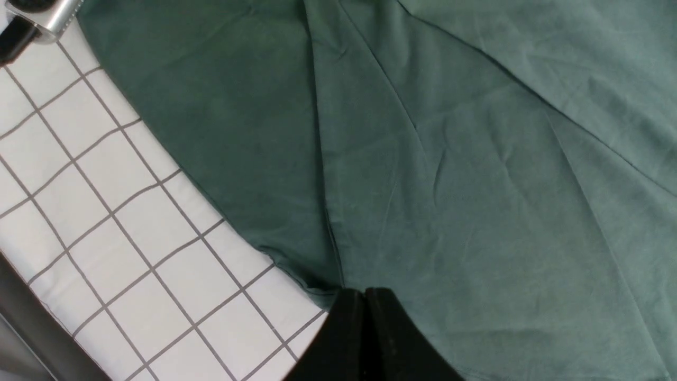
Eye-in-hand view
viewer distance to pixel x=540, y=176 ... 37.6 cm
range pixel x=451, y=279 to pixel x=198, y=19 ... 27.6 cm
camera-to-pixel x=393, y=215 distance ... 36.1 cm
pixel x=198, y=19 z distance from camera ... 37.1 cm
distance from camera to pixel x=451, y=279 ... 35.8 cm
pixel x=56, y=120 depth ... 35.5 cm
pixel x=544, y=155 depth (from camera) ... 37.8 cm
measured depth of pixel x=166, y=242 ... 34.9 cm
